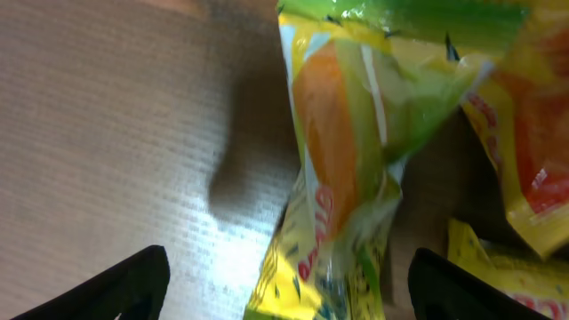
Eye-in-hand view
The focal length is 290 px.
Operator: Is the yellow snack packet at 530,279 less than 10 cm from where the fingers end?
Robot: yes
